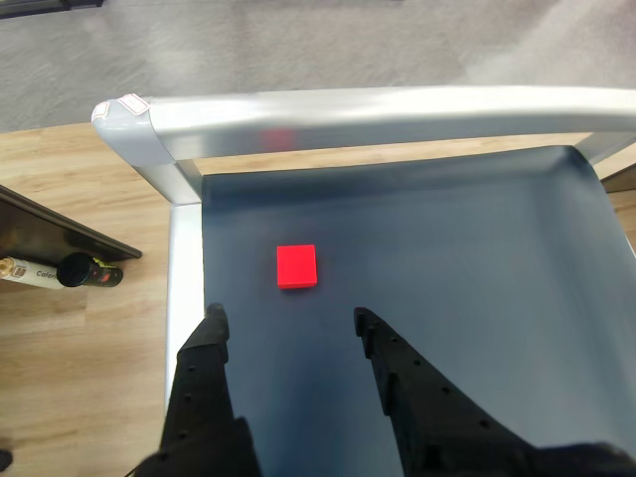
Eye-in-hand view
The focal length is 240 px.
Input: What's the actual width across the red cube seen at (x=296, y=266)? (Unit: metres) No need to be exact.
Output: 0.03m.
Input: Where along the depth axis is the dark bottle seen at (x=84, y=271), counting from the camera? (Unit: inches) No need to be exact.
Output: 30in.
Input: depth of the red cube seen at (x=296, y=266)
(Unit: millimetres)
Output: 189mm.
